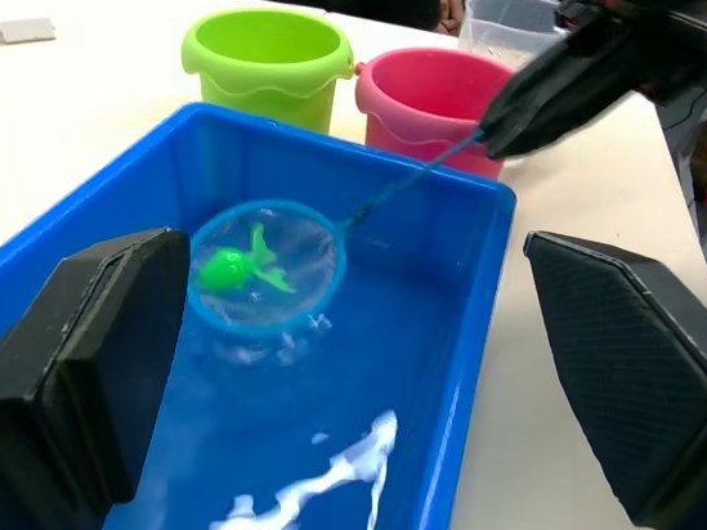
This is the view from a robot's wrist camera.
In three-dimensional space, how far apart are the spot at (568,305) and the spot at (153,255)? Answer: 6.7 centimeters.
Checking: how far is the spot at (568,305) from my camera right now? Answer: 8.5 centimeters.
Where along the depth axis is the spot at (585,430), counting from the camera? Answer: 8.1 centimeters.
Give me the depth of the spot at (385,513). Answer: 18.8 centimeters.
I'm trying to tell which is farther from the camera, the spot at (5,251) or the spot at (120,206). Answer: The spot at (120,206).
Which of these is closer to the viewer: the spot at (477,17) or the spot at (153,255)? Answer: The spot at (153,255).
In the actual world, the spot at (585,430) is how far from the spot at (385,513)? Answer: 12.9 centimeters.
